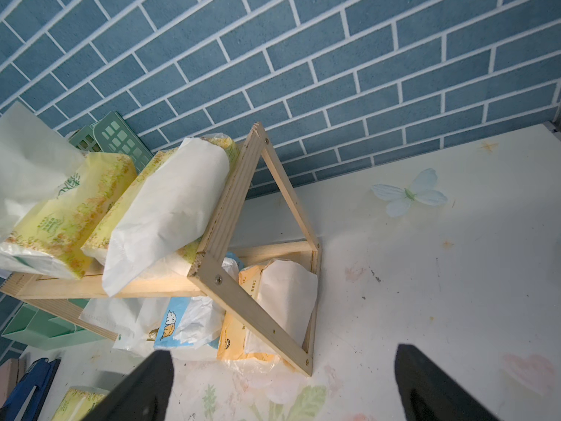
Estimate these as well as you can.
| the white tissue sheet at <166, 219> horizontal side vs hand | left |
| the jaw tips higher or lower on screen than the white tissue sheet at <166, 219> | lower |
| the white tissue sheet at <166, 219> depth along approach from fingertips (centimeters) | 8.5 |
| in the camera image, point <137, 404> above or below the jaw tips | below |
